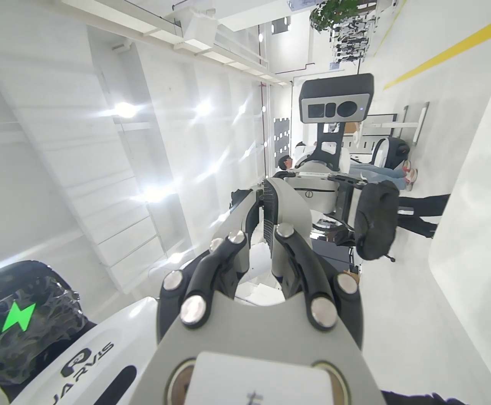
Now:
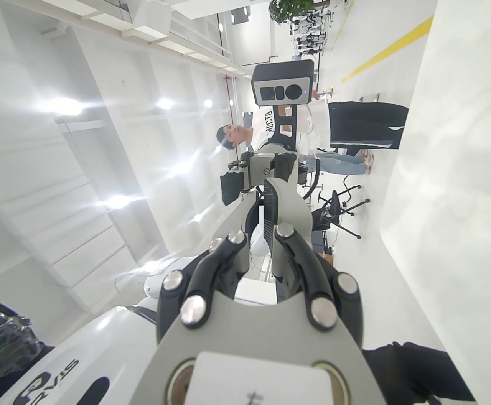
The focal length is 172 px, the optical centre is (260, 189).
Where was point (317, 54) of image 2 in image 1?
[357, 61]
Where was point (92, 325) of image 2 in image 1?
[126, 311]
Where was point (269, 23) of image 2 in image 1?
[308, 32]
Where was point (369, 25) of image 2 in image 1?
[420, 30]
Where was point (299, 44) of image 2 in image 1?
[338, 51]
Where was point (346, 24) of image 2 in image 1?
[393, 29]
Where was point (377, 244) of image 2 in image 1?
[415, 271]
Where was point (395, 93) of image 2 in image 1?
[449, 102]
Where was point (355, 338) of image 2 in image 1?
on the gripper
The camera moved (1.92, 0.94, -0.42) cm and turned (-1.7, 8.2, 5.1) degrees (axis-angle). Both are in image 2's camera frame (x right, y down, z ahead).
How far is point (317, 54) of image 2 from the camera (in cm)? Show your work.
Match in image 1: (357, 61)
Lens distortion: small
Without the rotation = (357, 61) rotated by (1.7, -8.2, -5.1) degrees = (317, 54)
Shift in x = 317 − 317 = 0 px, too small to triangulate
Estimated depth ≈ 590.5 cm
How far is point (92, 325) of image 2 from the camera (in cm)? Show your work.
Match in image 1: (126, 311)
Lens distortion: small
Without the rotation = (126, 311) rotated by (1.7, -8.2, -5.1) degrees = (98, 332)
Shift in y = 332 − 325 = 7 px, too small to triangulate
Estimated depth ≈ 33.9 cm
